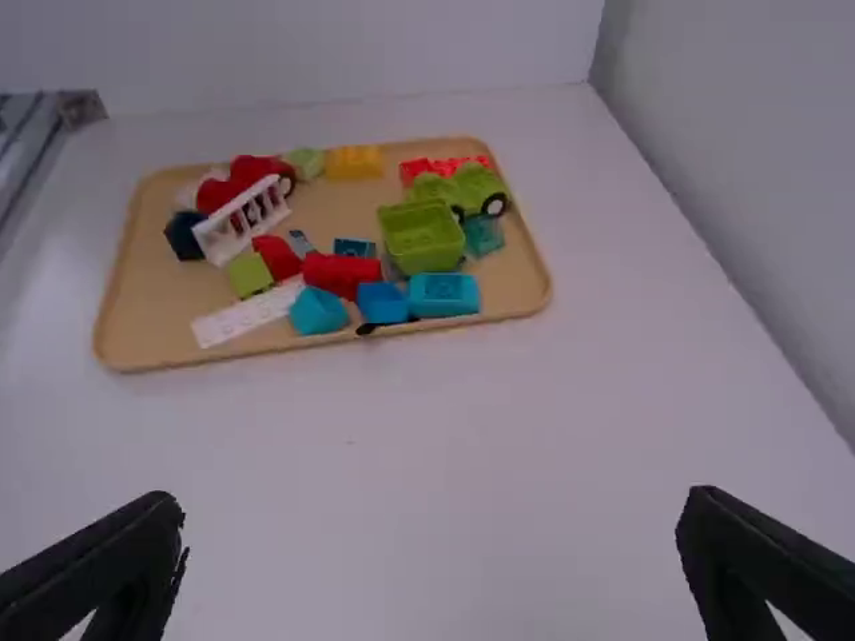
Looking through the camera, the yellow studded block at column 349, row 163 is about 55.1 cm away.
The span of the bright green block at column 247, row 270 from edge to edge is 3.1 cm.
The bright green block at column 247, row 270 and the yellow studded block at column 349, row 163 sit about 17.9 cm from each other.
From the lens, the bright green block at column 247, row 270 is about 44.2 cm away.
